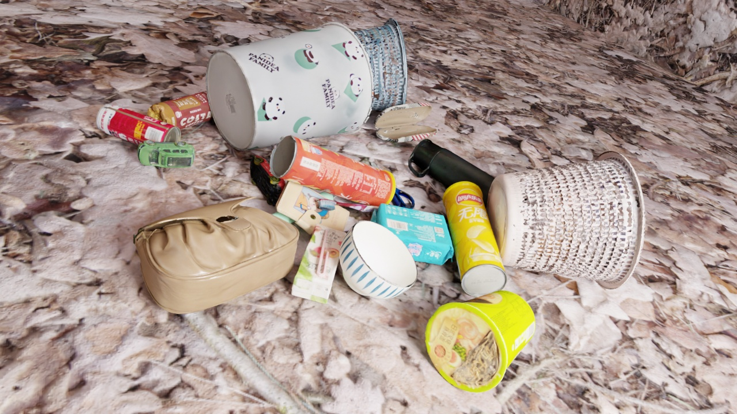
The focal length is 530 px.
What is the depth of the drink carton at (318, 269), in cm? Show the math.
Opposite edges: (328, 228), (308, 299)
Physical span across the view ≈ 10.7 cm
Span in pixels = √((328 − 308)² + (299 − 228)²) = 74 px
Distance from the camera = focal length × physical span / span in pixels = 530 × 10.7 / 74 = 76.6 cm
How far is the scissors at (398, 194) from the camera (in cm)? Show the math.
Opposite edges: (368, 162), (414, 206)
Physical span across the view ≈ 12.3 cm
Span in pixels = √((414 − 368)² + (206 − 162)²) = 64 px
Distance from the camera = focal length × physical span / span in pixels = 530 × 12.3 / 64 = 101.9 cm
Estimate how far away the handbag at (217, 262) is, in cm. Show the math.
Opposite edges: (143, 279), (296, 228)
Physical span across the view ≈ 21.2 cm
Span in pixels = √((296 − 143)² + (279 − 228)²) = 161 px
Distance from the camera = focal length × physical span / span in pixels = 530 × 21.2 / 161 = 69.8 cm
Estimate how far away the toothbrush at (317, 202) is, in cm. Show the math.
Opposite edges: (272, 214), (334, 202)
Physical span across the view ≈ 10.6 cm
Span in pixels = √((334 − 272)² + (214 − 202)²) = 63 px
Distance from the camera = focal length × physical span / span in pixels = 530 × 10.6 / 63 = 89.2 cm
